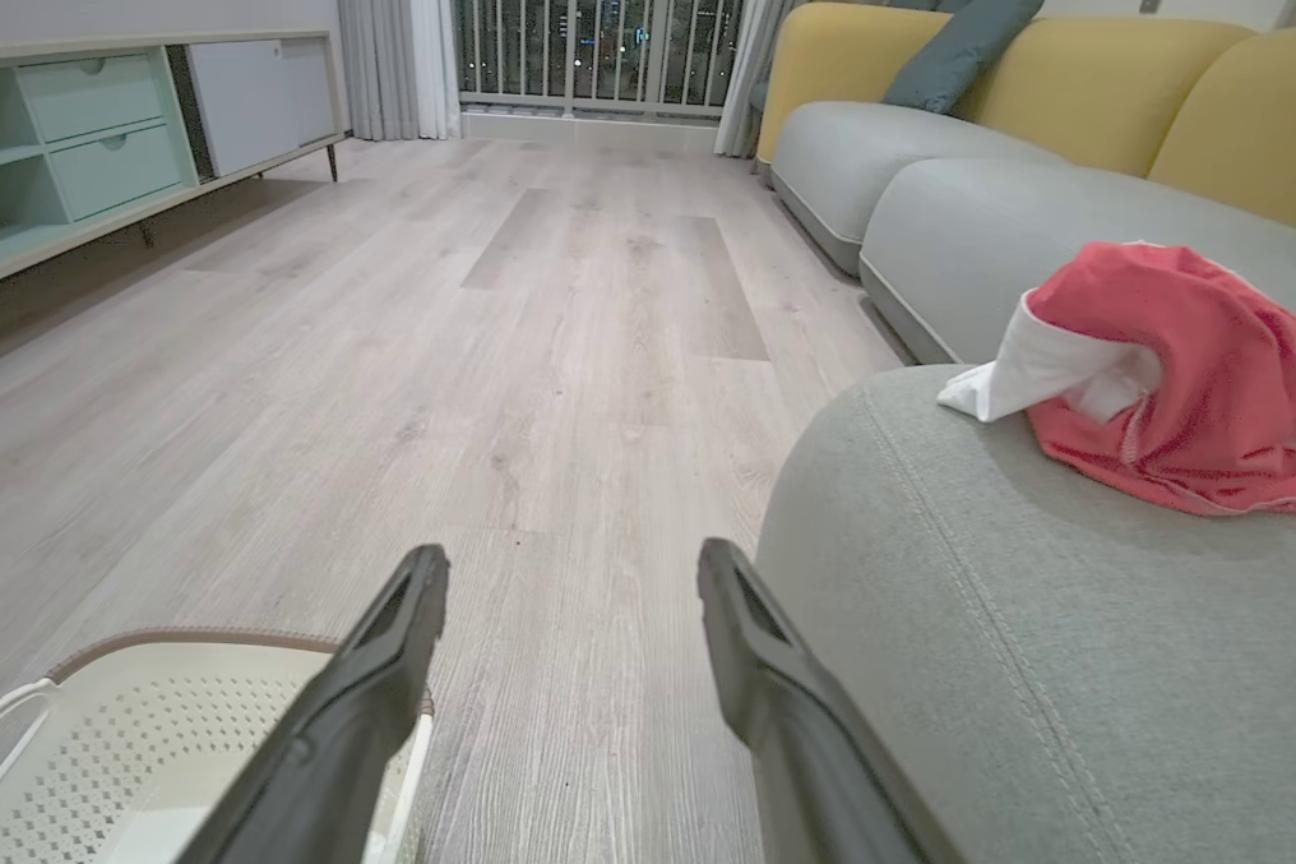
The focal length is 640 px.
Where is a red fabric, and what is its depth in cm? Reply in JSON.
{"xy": [1267, 372], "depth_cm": 27.6}
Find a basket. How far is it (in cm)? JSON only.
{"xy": [162, 703], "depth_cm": 52.0}
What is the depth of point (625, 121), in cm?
363.1
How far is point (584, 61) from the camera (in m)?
3.71
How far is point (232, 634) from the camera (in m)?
0.51
